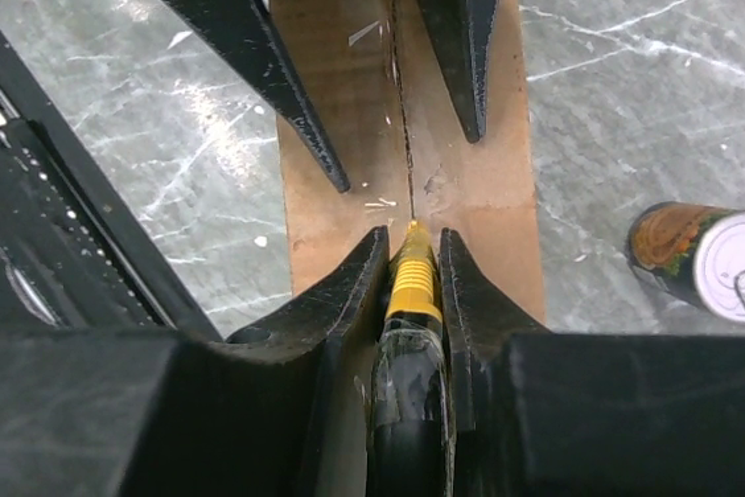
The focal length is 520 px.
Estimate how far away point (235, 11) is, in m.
0.13
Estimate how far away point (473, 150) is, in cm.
21.1
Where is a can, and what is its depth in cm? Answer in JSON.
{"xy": [732, 262], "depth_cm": 32.9}
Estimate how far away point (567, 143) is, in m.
0.43
